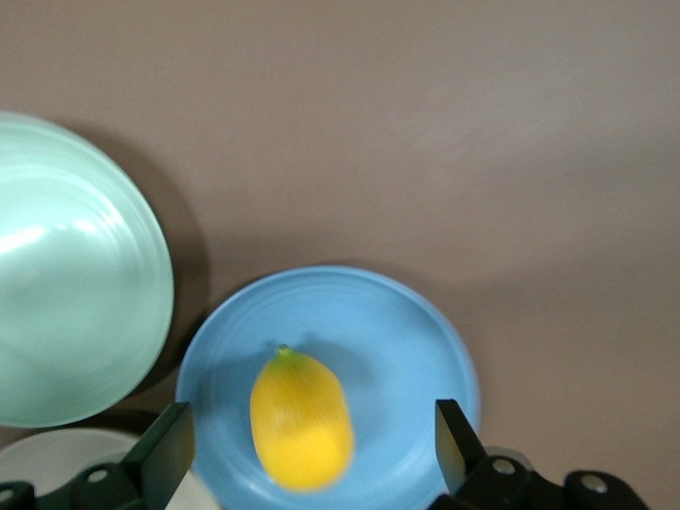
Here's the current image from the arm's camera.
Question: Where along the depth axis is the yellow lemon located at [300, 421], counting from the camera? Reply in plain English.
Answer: The z-distance from the camera to the yellow lemon located at [300, 421] is 23.5 cm.

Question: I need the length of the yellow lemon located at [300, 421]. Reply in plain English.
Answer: The maximum extent of the yellow lemon located at [300, 421] is roughly 8.6 cm.

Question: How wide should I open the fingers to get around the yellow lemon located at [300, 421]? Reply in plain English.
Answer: The real-world width of the yellow lemon located at [300, 421] is close to 5.9 cm.

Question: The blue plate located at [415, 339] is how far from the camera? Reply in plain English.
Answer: The range from the camera to the blue plate located at [415, 339] is 28.4 cm.

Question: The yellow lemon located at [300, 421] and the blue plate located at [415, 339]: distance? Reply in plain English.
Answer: In the real scene, the yellow lemon located at [300, 421] and the blue plate located at [415, 339] are separated by 9.7 cm, point to point.

